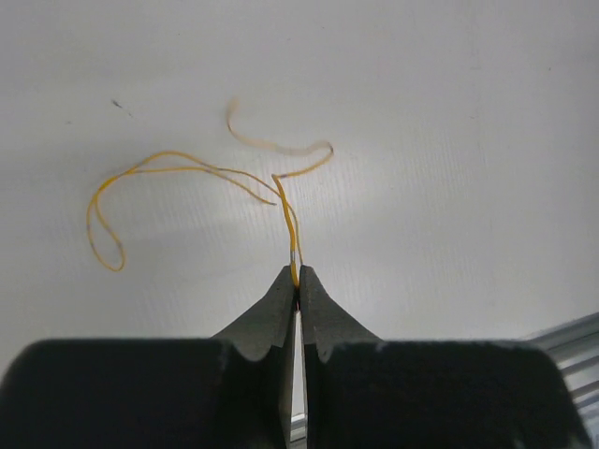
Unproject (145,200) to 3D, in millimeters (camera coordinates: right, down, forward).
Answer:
(-105, -25, 264)

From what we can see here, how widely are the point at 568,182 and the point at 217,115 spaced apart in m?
0.344

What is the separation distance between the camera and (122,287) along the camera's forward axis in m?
0.267

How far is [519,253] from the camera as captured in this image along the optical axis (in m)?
0.347

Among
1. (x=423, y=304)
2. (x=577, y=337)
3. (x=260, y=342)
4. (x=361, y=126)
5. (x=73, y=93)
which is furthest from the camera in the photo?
(x=577, y=337)

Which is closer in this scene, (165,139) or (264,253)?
(165,139)

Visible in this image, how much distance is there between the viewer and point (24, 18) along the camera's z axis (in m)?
0.234

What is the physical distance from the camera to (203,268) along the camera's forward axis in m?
0.279

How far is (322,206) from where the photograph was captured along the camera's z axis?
29.5 centimetres

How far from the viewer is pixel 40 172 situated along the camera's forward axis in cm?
24.6

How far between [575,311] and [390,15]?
349 millimetres

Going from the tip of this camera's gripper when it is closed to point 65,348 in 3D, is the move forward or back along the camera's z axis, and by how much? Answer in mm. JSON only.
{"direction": "back", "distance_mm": 117}

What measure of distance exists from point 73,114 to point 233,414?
0.892ft

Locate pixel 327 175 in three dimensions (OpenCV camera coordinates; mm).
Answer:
(29, -48, 293)

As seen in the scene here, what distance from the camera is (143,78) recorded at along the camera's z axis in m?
0.254

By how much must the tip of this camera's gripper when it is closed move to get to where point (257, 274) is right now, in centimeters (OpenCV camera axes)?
(-2.5, 1.4, 14.0)

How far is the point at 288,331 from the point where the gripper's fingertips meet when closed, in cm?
6.9

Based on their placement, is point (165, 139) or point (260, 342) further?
point (165, 139)

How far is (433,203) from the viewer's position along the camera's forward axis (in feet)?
1.046

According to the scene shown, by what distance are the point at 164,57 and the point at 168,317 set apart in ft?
0.623

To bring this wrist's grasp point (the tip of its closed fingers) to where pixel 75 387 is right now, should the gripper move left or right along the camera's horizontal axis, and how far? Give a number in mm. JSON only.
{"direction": "left", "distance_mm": 16}

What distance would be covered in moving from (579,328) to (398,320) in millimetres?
220

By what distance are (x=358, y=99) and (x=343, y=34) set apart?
52mm

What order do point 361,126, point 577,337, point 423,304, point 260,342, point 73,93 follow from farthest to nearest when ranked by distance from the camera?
point 577,337 → point 423,304 → point 361,126 → point 73,93 → point 260,342

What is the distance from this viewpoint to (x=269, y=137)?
0.916 feet

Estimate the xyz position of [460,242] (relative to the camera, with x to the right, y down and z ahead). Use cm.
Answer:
(15.5, 0.7, 33.0)

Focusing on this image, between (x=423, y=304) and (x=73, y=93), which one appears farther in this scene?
(x=423, y=304)
